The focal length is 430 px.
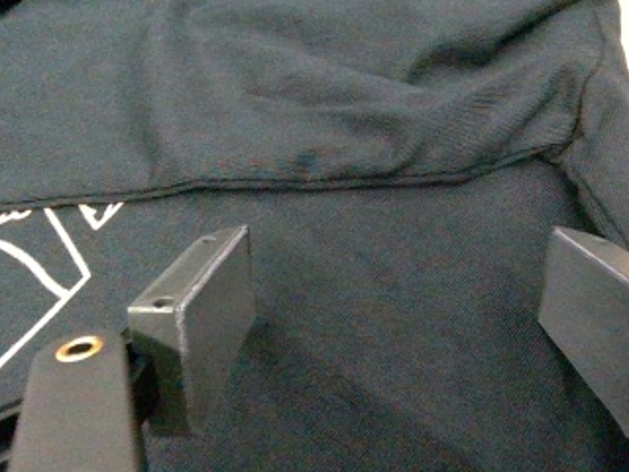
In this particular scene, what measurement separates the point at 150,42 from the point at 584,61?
0.148 metres

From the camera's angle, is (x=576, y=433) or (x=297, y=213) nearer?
(x=576, y=433)

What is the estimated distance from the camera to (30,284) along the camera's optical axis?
0.125 m

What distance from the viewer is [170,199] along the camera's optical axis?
5.19 inches

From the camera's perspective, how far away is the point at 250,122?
13.4cm

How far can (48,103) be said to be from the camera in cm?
16.1

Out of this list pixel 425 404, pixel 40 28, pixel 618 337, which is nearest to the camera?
pixel 618 337

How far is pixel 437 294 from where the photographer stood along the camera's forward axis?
0.341 feet

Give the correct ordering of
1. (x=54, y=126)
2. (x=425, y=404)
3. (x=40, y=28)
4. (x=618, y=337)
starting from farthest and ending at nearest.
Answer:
(x=40, y=28), (x=54, y=126), (x=425, y=404), (x=618, y=337)

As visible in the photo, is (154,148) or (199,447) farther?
(154,148)

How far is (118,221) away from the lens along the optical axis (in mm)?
131

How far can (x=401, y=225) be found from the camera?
0.114m

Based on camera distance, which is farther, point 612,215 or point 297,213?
point 297,213

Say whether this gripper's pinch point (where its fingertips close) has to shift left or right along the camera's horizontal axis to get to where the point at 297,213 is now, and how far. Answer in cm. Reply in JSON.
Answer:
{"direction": "left", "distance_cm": 2.4}

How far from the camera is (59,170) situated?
143 millimetres

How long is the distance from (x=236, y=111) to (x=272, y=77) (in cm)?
1.7

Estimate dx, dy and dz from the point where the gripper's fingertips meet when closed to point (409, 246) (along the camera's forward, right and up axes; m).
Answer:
(0.000, 0.006, 0.004)

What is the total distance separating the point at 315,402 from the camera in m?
0.097

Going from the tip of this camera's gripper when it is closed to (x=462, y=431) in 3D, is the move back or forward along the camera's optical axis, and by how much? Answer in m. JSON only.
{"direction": "back", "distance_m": 0.023}

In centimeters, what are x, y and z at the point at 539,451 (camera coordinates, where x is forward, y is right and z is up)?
(8.4, 4.6, -4.5)

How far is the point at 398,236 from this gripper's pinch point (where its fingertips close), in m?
0.007

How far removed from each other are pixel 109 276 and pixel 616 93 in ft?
0.482

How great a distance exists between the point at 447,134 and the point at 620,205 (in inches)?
1.81

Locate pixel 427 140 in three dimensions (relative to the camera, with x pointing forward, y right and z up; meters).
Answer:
(0.115, 0.031, 0.026)

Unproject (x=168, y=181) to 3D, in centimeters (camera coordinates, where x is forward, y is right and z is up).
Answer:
(13.1, -4.3, 1.6)

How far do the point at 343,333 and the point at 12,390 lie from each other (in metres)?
0.081

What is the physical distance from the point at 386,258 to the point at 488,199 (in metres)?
0.033
